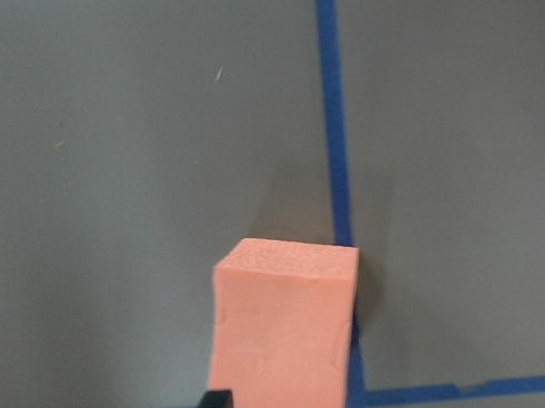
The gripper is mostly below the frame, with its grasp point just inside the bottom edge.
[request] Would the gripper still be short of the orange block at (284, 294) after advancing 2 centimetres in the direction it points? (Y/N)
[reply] Y
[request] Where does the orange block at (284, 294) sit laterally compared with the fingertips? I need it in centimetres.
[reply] left: 3.9
